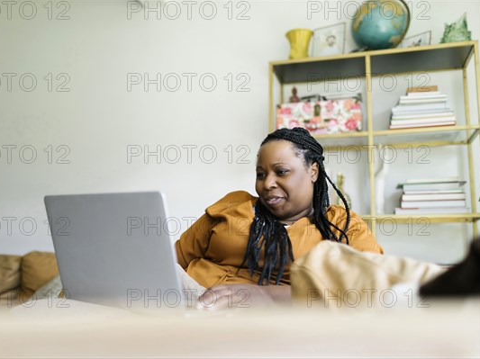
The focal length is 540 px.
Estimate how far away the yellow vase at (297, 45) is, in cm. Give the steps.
Endpoints: (299, 28), (299, 59)
Real size ≈ 16.8 cm
Apparent size = 59 - 28 = 31 px
Depth = focal length · real size / apparent size = 540 · 16.8 / 31 = 292.6 cm
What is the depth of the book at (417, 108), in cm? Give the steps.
Endpoints: (391, 110), (449, 105)
Real size ≈ 28.1 cm
Apparent size = √((449 - 391)² + (110 - 105)²) = 58 px
Depth = focal length · real size / apparent size = 540 · 28.1 / 58 = 261.6 cm
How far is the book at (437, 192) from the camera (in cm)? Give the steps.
Endpoints: (403, 192), (464, 191)
Real size ≈ 28.3 cm
Apparent size = √((464 - 403)² + (192 - 191)²) = 61 px
Depth = focal length · real size / apparent size = 540 · 28.3 / 61 = 250.5 cm
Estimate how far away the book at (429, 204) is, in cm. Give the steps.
Endpoints: (400, 205), (466, 203)
Real size ≈ 30.4 cm
Apparent size = √((466 - 400)² + (205 - 203)²) = 66 px
Depth = focal length · real size / apparent size = 540 · 30.4 / 66 = 248.7 cm
